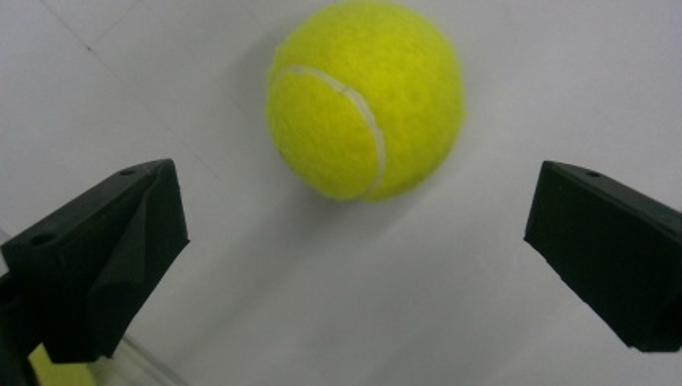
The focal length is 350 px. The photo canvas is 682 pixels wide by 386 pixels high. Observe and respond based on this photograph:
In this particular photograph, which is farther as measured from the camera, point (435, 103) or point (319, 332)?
point (319, 332)

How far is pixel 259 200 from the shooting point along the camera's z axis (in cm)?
16.0

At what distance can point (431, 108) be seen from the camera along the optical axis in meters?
0.10

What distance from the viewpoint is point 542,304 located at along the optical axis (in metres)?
0.18

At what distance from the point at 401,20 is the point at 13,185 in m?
0.17

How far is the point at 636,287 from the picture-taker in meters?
0.06

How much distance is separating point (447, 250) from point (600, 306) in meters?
0.10

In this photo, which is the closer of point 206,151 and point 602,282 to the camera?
point 602,282

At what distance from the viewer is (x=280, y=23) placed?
14.7 centimetres

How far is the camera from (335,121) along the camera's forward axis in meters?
0.09

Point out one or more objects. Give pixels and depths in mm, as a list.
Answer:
- loose ball (365,100): 90 mm

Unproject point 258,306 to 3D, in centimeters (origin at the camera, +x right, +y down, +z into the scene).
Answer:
(-4.0, 5.5, 16.9)

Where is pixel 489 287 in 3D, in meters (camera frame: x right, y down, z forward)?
(0.075, 0.047, 0.175)

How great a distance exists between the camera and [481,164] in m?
0.16

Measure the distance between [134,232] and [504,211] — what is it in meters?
0.15

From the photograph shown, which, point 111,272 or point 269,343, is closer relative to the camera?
point 111,272

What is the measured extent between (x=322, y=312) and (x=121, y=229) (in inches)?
4.82

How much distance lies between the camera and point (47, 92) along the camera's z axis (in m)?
0.15
